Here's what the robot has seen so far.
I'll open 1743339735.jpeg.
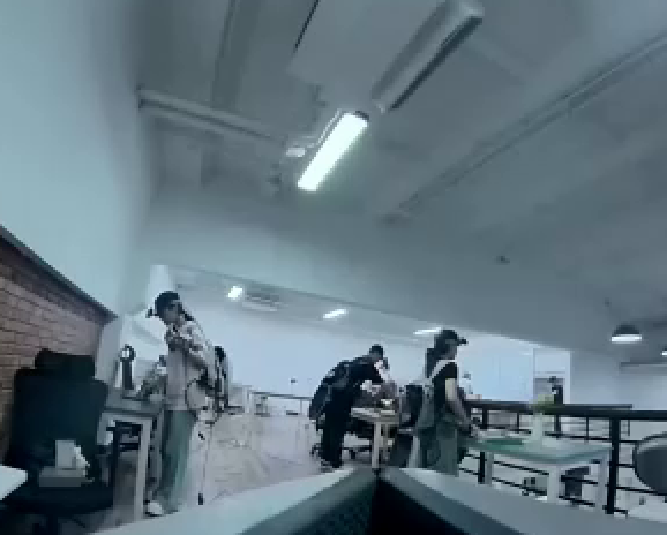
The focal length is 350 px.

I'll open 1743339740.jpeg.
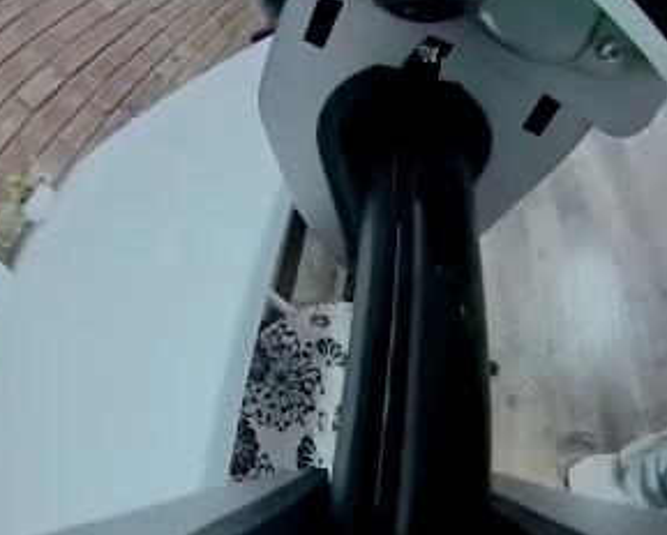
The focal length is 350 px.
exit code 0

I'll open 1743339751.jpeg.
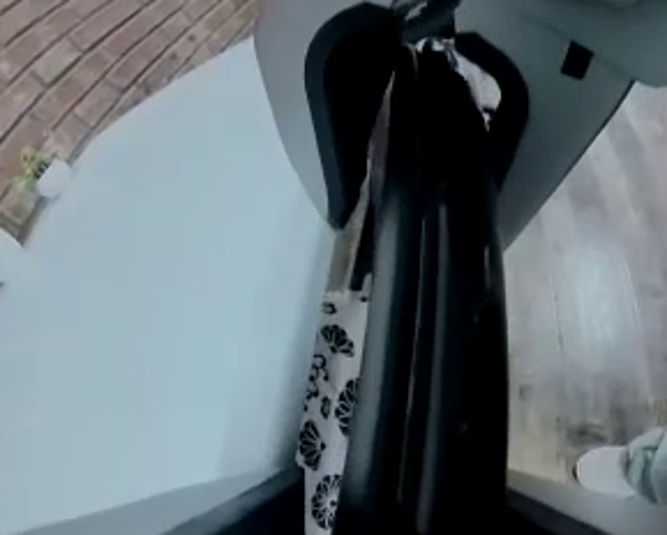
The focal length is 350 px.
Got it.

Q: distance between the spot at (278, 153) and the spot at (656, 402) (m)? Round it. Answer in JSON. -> {"result_m": 0.9}
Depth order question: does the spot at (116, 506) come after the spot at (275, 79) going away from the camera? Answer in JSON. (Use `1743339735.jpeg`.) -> {"result": false}
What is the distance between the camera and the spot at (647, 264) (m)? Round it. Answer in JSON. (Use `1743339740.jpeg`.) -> {"result_m": 0.7}
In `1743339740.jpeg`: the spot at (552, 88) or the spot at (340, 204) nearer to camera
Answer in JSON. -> {"result": "spot at (552, 88)"}
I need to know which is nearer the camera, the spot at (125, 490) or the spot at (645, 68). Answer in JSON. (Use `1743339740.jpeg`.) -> {"result": "spot at (645, 68)"}
